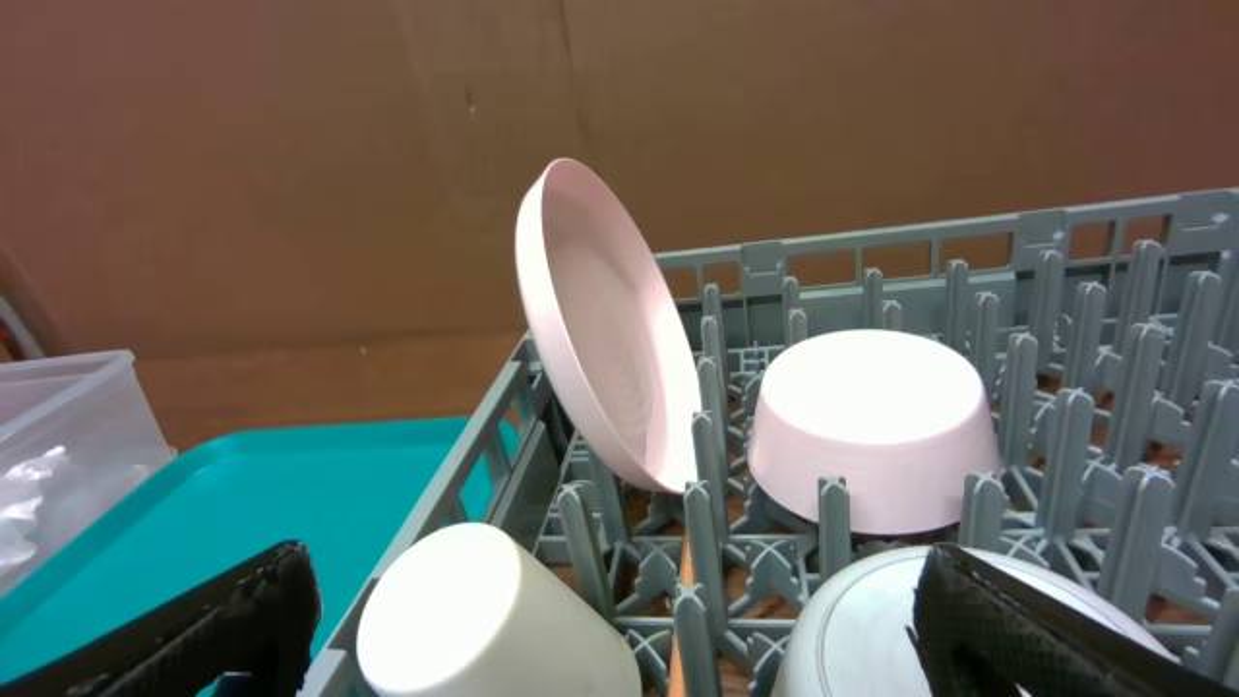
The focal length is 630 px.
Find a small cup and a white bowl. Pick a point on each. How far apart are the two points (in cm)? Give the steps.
Small cup: at (475, 628), depth ≈ 17.5 cm
White bowl: at (872, 417), depth ≈ 26.3 cm
Offset across the image ≈ 15.5 cm
Depth offset = 26.3 − 17.5 = 8.8 cm
Total distance = √(offset across the image² + depth offset²) = √(15.5² + 8.8²) = 17.8 cm
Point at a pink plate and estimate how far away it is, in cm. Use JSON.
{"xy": [595, 297], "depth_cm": 35.1}
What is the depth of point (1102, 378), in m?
0.36
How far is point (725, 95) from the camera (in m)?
0.53
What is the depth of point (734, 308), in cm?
48.6
